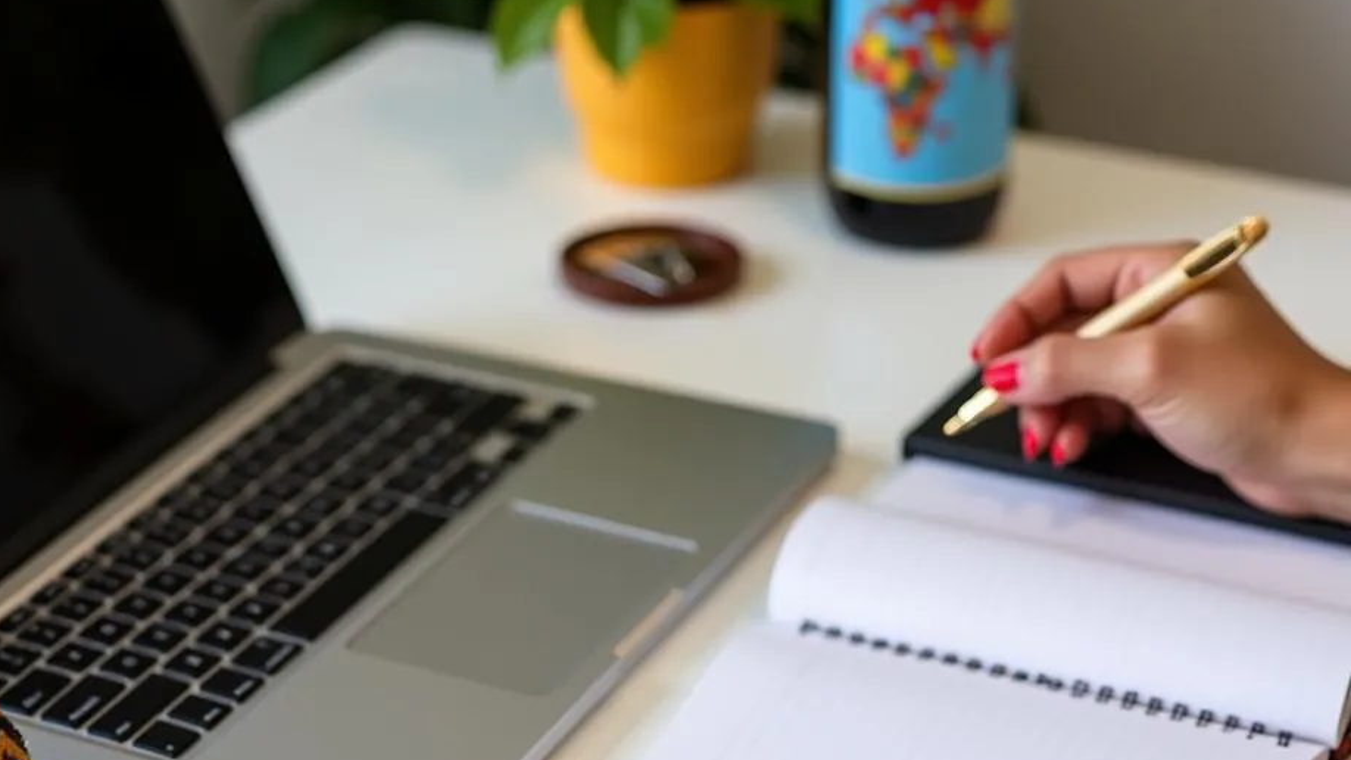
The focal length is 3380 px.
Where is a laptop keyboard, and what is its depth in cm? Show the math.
Location: (247, 560)
Opposite edges: (9, 709), (574, 407)
Size in pixels = sqrt((574 - 9)^2 + (709 - 407)^2) = 641 px
Actual size ≈ 18.6 cm
Distance from the camera = focal length * actual size / size in pixels = 3380 * 18.6 / 641 = 98.1 cm
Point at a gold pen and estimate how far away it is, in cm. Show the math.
Location: (1139, 305)
Opposite edges: (944, 432), (1266, 224)
Size in pixels = sqrt((1266 - 944)^2 + (432 - 224)^2) = 383 px
Actual size ≈ 11.3 cm
Distance from the camera = focal length * actual size / size in pixels = 3380 * 11.3 / 383 = 99.7 cm
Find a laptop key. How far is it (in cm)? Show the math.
Location: (358, 576)
Opposite edges: (280, 634), (433, 514)
Size in pixels = sqrt((433 - 280)^2 + (634 - 514)^2) = 194 px
Actual size ≈ 5.6 cm
Distance from the camera = focal length * actual size / size in pixels = 3380 * 5.6 / 194 = 97.6 cm
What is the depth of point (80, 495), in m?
1.006
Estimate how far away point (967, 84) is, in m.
1.144
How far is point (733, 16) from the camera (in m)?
1.211
